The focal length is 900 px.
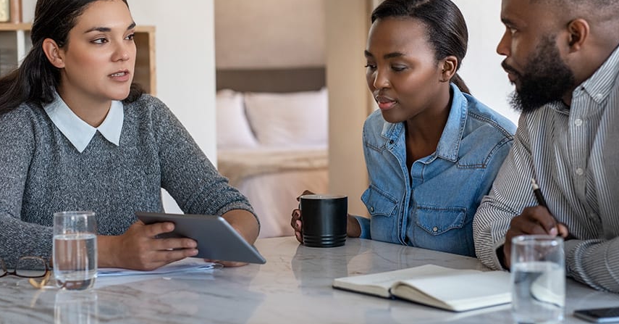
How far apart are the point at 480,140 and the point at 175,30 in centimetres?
182

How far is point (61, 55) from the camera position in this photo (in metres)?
1.87

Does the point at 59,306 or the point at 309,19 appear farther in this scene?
the point at 309,19

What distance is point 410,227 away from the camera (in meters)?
1.85

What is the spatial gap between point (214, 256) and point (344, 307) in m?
0.35

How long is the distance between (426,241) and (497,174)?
246mm

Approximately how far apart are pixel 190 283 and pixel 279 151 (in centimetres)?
377

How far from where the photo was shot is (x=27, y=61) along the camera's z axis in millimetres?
1867

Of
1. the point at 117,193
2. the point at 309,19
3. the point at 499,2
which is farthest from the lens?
the point at 309,19

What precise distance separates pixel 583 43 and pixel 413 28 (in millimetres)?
550

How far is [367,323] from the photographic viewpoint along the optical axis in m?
1.12

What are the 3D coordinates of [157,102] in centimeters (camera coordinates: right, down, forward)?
(-34, -13, 200)

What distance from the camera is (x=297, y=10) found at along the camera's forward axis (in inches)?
257

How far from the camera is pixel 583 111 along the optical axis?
140cm

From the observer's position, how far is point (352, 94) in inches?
153

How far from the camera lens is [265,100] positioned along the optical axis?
6.18m

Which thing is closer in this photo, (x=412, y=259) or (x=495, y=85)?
(x=412, y=259)

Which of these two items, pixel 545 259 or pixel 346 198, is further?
pixel 346 198

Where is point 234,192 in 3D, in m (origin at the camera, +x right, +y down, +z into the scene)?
(-0.16, 0.06, 1.88)

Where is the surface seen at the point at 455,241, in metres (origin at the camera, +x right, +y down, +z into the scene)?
(0.29, 0.16, 1.77)

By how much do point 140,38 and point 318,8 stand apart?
11.8 feet

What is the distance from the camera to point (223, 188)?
1886 millimetres

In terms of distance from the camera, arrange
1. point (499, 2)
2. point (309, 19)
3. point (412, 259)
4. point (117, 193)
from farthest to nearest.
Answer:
point (309, 19) → point (499, 2) → point (117, 193) → point (412, 259)
